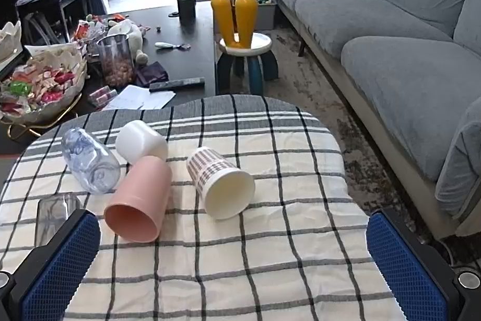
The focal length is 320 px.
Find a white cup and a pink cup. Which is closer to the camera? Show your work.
White cup: at (137, 140), depth: about 47.1 cm
Pink cup: at (133, 214), depth: about 38.8 cm
Compare the depths: 38.8 < 47.1
Closer to the camera: pink cup
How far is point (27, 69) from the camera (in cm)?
82.6
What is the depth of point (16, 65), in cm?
201.4
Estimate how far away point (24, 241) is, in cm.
37.6
